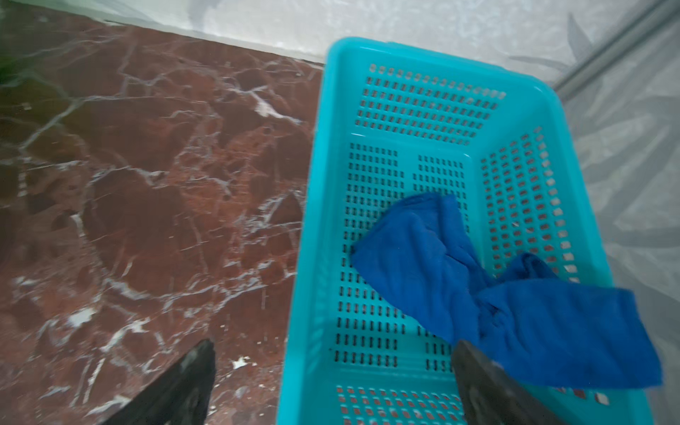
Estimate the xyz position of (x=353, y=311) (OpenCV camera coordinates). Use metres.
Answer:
(0.025, 0.101, 0.265)

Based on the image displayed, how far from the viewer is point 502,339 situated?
0.215 meters

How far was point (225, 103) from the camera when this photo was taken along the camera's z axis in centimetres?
33.1

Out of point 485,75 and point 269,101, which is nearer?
point 485,75

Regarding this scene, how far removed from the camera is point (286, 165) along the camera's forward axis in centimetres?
31.4

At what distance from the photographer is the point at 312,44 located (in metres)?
0.394

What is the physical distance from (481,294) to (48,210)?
1.518 ft

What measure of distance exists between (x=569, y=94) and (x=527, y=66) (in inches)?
3.27

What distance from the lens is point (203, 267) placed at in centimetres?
26.1

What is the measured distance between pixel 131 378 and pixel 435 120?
0.424 meters

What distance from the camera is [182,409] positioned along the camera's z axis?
7.5 centimetres

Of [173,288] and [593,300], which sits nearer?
[593,300]

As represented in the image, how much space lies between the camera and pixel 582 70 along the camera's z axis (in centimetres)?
36.7

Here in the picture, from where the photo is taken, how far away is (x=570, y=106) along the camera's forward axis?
0.397 meters

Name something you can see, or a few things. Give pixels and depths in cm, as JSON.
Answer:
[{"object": "teal basket", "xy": [404, 51], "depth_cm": 25.9}, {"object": "royal blue towel", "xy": [459, 265], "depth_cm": 26.8}]

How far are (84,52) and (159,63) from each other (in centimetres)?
9.6

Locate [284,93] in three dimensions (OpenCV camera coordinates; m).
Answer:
(-0.068, -0.165, 0.351)

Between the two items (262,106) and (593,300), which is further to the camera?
(262,106)
